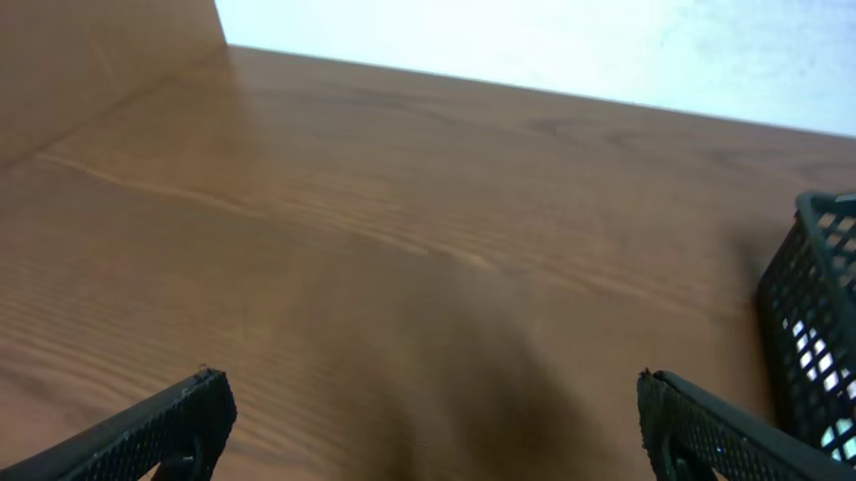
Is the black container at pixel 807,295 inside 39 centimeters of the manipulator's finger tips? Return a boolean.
true
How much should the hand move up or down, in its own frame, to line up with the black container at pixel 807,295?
down 7.8 centimeters
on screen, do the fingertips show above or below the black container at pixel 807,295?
below
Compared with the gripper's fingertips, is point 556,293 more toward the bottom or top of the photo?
top
